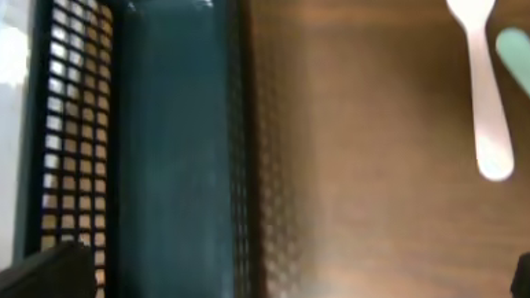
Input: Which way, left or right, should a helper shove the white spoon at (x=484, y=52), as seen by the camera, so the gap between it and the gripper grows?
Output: Right.
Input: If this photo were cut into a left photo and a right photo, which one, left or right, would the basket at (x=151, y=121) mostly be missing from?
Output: Right.
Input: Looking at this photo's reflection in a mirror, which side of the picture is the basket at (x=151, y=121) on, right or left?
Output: Right.
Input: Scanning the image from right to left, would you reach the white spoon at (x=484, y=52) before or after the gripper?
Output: Before.
